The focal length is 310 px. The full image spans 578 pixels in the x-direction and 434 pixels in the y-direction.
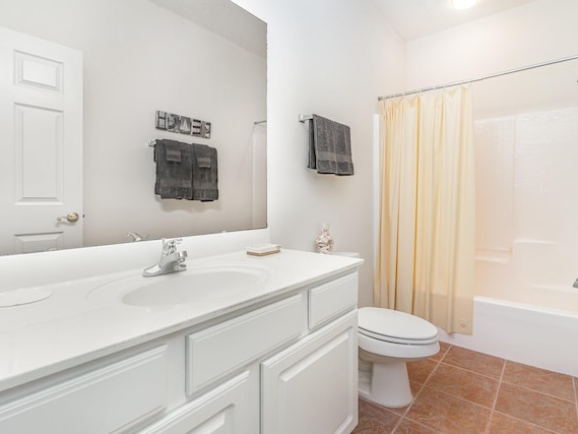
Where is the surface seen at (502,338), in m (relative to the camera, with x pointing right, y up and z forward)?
(1.43, -0.81, 2.05)

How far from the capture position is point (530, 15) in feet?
7.89

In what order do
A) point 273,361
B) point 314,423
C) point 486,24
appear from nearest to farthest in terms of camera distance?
point 273,361
point 314,423
point 486,24

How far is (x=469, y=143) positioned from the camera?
2.11 meters

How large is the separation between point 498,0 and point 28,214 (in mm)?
3217

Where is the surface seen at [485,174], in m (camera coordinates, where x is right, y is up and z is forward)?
(1.73, 0.38, 2.71)

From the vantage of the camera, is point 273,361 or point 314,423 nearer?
point 273,361

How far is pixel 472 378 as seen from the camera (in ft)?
6.02

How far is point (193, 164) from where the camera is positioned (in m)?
1.31

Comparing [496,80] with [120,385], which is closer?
[120,385]

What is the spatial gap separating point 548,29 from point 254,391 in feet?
10.5

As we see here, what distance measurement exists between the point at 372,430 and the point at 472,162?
69.3 inches

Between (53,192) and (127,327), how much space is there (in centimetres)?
59

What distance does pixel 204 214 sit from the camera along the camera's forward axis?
1335mm

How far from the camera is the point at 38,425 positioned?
1.56 feet

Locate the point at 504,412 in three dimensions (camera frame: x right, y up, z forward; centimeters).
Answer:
(107, -97, 153)

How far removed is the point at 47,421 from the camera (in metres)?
0.48

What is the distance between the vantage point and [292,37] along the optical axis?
171 centimetres

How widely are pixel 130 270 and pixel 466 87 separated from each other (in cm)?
231

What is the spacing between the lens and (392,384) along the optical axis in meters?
1.62

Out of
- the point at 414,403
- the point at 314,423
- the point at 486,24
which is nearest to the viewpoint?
the point at 314,423

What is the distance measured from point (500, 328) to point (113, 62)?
2.57m
